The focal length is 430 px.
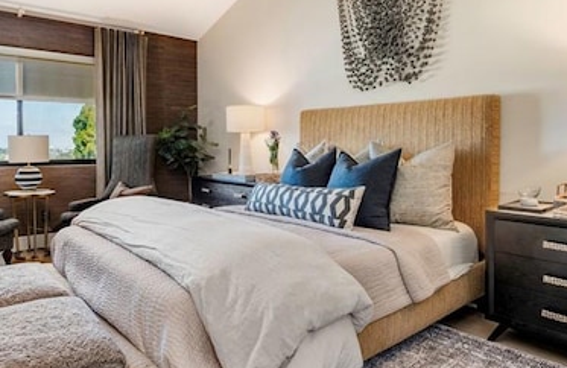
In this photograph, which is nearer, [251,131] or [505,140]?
[505,140]

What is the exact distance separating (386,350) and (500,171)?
142cm

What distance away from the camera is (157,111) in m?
5.11

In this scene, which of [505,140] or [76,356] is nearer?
[76,356]

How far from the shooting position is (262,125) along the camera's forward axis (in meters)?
4.30

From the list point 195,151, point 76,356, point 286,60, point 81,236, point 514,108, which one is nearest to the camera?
point 76,356

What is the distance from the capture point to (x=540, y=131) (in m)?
2.71

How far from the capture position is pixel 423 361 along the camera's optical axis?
2248 mm

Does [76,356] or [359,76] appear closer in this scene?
[76,356]

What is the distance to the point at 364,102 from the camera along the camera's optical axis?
3554mm

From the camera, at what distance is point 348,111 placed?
3.55m

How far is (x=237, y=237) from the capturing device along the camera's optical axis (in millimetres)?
1732

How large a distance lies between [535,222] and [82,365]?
7.09ft

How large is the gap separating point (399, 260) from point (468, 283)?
770 mm

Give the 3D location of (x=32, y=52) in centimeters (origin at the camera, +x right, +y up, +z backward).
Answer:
(-264, 138, -420)

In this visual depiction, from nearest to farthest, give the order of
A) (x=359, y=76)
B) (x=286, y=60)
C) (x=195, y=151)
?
(x=359, y=76) < (x=286, y=60) < (x=195, y=151)

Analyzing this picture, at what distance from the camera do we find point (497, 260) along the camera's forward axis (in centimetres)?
244

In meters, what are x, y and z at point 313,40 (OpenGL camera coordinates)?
(0.27, 1.34, -3.88)

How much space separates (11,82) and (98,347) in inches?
152

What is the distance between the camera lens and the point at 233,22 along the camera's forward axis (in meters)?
4.73

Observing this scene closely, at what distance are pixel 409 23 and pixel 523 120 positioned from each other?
1059 mm

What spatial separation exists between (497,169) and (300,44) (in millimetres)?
2078

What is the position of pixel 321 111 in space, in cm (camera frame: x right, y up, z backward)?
(33, 65, -378)
